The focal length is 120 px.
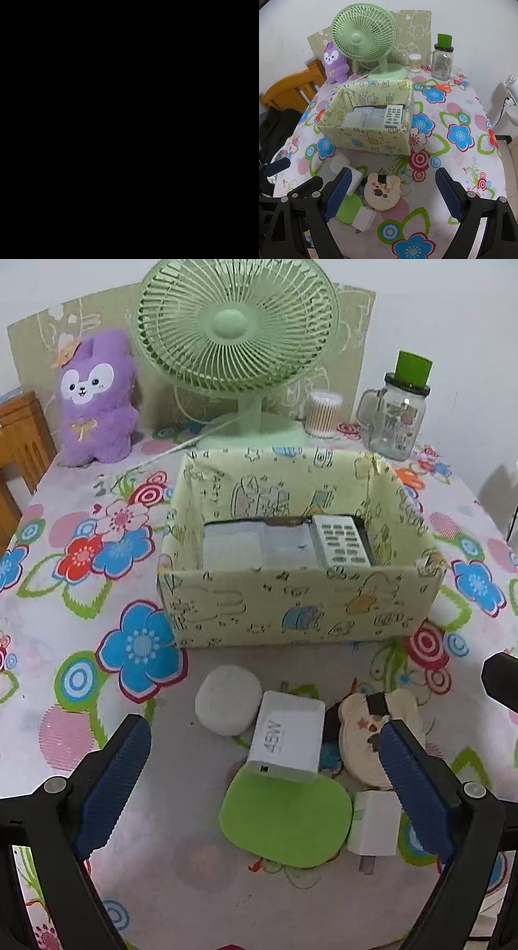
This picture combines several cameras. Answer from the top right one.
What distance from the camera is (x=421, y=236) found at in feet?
0.535

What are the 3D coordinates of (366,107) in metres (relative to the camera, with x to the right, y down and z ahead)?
(-0.068, -0.069, 0.373)

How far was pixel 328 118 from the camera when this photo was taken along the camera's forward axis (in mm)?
267

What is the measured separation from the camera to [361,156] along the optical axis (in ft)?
0.946

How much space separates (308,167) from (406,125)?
301 millimetres

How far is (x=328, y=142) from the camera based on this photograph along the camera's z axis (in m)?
0.330

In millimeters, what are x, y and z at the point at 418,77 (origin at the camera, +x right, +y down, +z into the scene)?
(118, -214, 456)

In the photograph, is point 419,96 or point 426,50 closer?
point 419,96

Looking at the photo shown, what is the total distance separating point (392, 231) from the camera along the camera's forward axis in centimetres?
18.0

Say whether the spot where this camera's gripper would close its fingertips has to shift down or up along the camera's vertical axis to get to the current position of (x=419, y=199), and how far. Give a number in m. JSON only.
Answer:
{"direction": "down", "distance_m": 0.095}

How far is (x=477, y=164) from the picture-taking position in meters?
0.226

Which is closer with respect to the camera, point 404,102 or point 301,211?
point 301,211

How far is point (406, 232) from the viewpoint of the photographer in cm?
17.4

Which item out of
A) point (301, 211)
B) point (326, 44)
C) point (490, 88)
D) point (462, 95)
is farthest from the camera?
point (490, 88)

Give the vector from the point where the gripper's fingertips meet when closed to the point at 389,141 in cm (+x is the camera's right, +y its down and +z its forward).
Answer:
(-0.5, -2.2, 9.4)

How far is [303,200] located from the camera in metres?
0.062

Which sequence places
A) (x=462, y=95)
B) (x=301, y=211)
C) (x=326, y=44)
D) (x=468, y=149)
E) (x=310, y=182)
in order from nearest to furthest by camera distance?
(x=301, y=211) < (x=310, y=182) < (x=468, y=149) < (x=462, y=95) < (x=326, y=44)

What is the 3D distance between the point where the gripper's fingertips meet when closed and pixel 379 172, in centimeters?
14.4

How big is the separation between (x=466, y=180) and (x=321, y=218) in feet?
0.898

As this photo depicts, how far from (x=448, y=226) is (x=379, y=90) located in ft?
1.177

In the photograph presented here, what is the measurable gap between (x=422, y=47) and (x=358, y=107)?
395 mm

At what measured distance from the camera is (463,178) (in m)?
0.217

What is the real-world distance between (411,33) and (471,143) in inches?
19.01

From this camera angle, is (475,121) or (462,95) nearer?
(475,121)

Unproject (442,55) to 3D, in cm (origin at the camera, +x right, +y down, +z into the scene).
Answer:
(18.6, -26.3, 34.4)

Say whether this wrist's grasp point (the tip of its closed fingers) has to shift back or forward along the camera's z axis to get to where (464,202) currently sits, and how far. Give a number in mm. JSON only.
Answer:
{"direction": "back", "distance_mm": 67}

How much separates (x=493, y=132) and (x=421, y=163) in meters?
0.247
